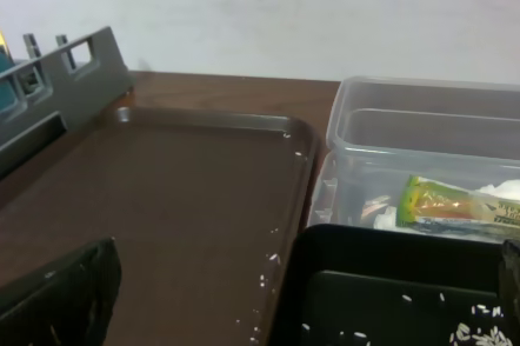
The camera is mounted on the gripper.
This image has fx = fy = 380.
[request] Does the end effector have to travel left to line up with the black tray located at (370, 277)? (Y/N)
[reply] N
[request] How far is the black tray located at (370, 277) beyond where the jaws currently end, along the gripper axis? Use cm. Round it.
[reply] Approximately 15 centimetres
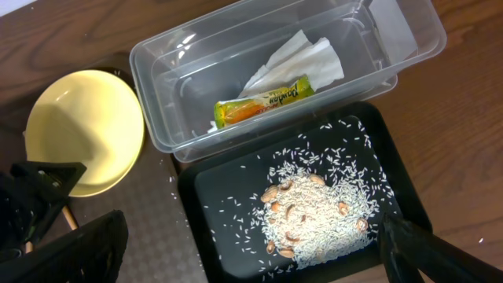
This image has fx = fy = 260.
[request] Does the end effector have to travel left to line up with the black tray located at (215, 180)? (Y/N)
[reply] Y
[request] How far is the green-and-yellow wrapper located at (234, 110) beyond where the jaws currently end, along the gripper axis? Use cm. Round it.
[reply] Approximately 24 centimetres
